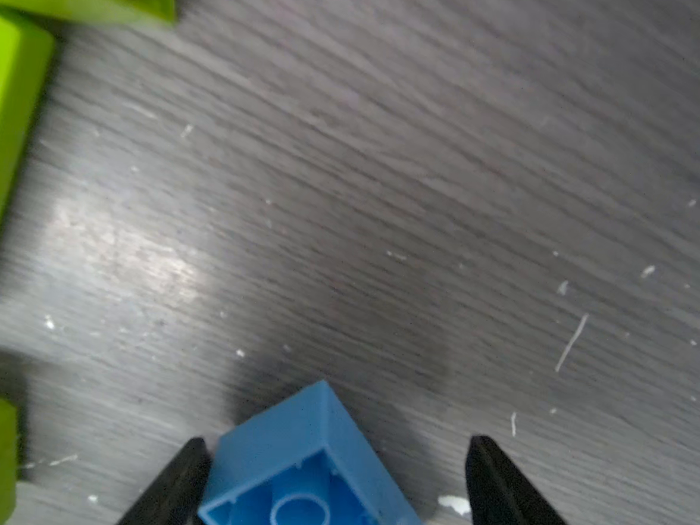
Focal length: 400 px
Operator: Which is closer to the camera if you compare the surface at (511,29) and the surface at (447,397)?
[A] the surface at (511,29) [B] the surface at (447,397)
Robot: A
Operator: Which is closer to the camera if you compare the blue brick @ (309,486) and the surface at (559,503)?
[A] the blue brick @ (309,486) [B] the surface at (559,503)
Robot: A
Operator: Which is closer to the camera if you compare the surface at (287,115) and the surface at (409,441)?
[A] the surface at (409,441) [B] the surface at (287,115)
Robot: B
Operator: Which is closer to the camera if you compare the surface at (170,481) and the surface at (430,435)?
[A] the surface at (430,435) [B] the surface at (170,481)
Robot: B
Operator: Next, the distance between the surface at (559,503) and the blue brick @ (309,486).
[A] 4.4 centimeters [B] 1.1 centimeters [C] 8.7 centimeters [D] 2.2 centimeters
Robot: C
